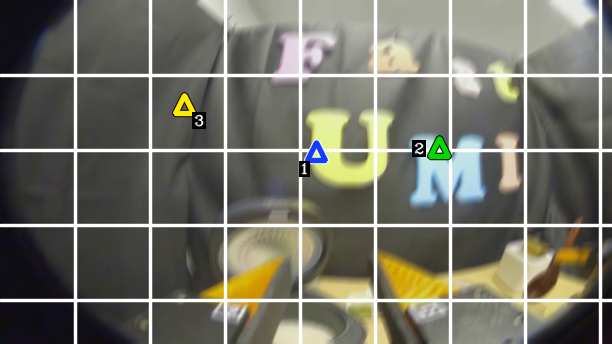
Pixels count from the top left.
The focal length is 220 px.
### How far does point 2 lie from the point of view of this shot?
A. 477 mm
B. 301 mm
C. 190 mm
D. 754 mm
D

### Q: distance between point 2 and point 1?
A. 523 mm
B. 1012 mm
A

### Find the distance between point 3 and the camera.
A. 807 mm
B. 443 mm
A

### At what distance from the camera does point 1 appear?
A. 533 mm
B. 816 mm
B

